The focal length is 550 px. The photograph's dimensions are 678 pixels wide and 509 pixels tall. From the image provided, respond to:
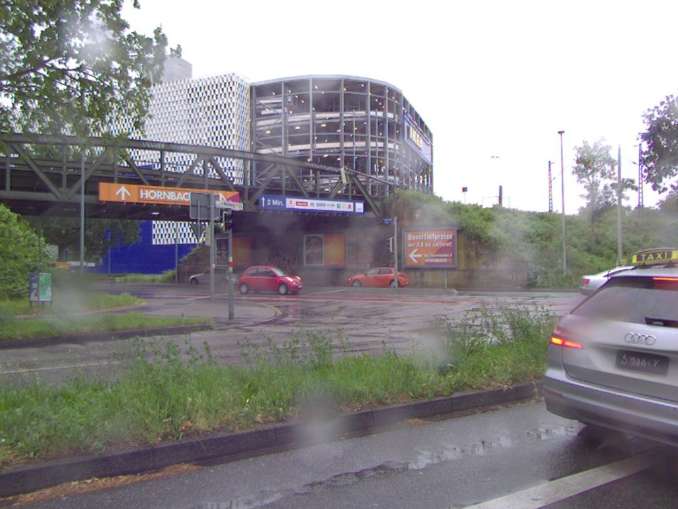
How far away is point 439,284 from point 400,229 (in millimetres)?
9524

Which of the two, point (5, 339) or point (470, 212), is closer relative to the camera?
point (5, 339)

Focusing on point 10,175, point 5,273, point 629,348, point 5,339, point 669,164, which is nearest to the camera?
point 629,348

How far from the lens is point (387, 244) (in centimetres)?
3450

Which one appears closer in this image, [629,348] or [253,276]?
[629,348]

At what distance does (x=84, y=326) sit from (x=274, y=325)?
4464mm

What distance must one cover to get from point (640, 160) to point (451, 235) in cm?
3560

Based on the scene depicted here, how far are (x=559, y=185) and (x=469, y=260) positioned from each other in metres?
7.73

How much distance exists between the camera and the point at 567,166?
51812 mm

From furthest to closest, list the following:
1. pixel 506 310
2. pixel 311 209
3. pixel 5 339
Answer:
1. pixel 311 209
2. pixel 5 339
3. pixel 506 310

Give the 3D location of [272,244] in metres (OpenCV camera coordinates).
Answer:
(-5.62, -0.75, 45.77)

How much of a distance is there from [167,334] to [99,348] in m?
1.82

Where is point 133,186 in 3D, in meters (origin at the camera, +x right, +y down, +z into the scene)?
(-12.25, -3.90, 31.71)

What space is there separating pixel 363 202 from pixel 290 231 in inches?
252

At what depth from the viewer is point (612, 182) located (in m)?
48.2

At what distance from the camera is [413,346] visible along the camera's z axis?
21.9ft

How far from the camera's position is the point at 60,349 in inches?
437

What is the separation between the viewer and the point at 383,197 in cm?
4348

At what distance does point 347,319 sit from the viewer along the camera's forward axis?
50.3ft

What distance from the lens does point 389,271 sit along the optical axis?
1447 inches

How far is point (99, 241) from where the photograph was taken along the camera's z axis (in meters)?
66.3

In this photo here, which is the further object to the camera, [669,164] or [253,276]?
[669,164]

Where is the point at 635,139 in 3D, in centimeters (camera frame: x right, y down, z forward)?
(3219, -1212, 6482)
